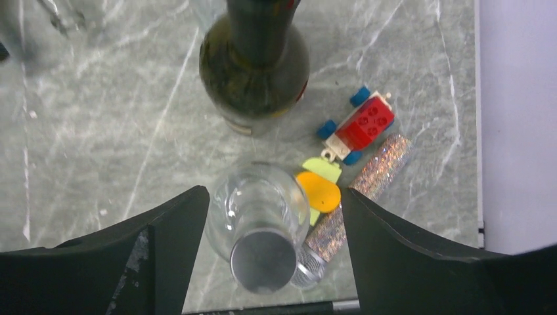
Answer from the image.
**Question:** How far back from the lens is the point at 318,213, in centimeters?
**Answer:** 35.3 centimeters

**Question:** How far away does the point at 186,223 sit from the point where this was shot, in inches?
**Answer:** 4.7 inches

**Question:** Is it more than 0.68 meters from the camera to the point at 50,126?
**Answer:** No

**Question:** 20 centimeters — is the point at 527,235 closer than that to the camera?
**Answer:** No

